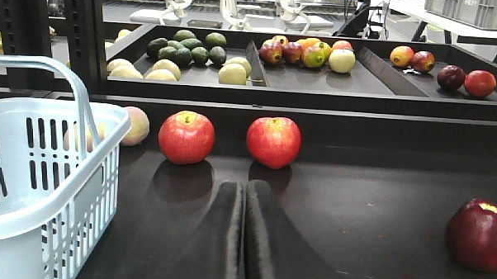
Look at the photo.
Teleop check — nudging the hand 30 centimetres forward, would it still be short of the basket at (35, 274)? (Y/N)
N
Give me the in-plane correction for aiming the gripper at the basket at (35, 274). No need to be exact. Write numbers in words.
left by eighteen centimetres, down by nineteen centimetres
